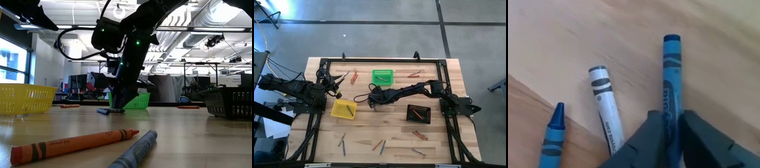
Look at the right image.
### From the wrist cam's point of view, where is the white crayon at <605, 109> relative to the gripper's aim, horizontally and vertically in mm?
30 millimeters left, 10 millimeters up

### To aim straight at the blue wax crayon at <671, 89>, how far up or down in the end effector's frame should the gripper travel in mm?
18 millimeters up

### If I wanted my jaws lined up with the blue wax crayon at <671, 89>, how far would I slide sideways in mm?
3 millimeters left

